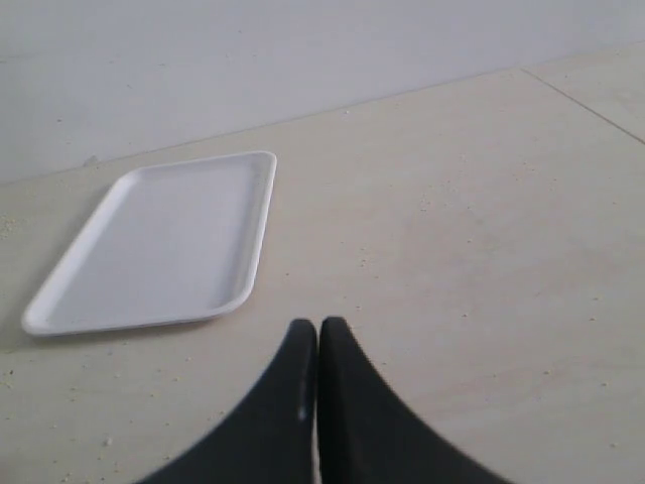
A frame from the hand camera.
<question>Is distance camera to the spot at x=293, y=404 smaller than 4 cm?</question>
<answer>No</answer>
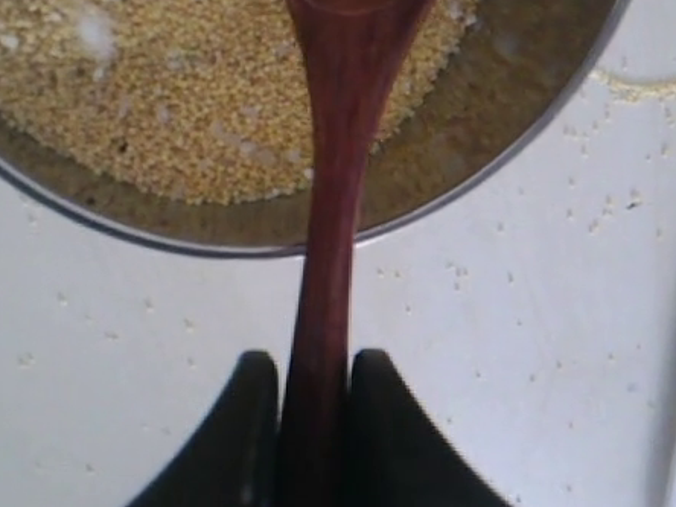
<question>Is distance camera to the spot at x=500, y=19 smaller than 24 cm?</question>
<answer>Yes</answer>
